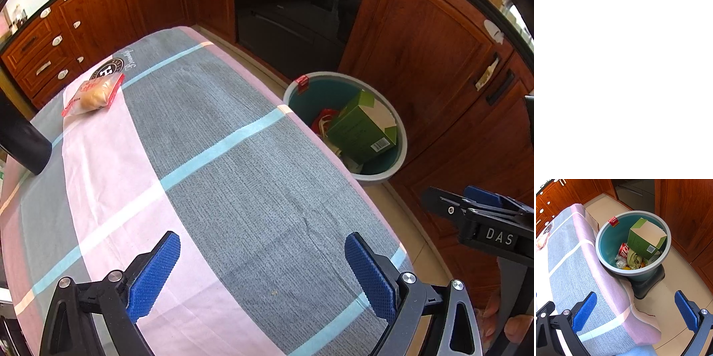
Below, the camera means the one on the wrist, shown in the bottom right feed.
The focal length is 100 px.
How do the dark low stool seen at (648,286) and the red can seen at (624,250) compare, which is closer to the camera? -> the red can
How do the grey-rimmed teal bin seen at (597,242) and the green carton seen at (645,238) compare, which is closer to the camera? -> the green carton
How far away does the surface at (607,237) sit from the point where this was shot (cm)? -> 33.6 centimeters
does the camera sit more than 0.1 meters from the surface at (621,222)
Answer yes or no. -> yes
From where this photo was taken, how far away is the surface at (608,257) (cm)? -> 35.8 centimeters
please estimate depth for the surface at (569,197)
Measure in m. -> 0.874 meters
